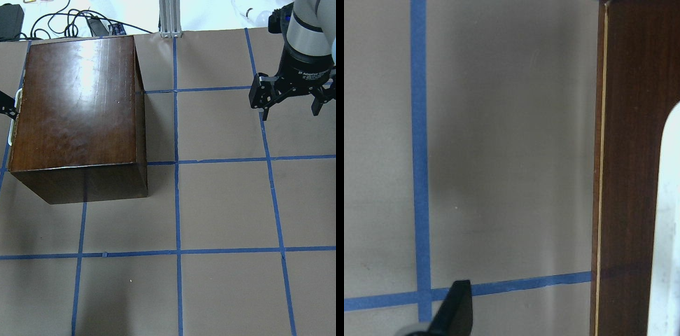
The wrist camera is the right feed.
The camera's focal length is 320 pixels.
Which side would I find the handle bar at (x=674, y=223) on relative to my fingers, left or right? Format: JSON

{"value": "right"}

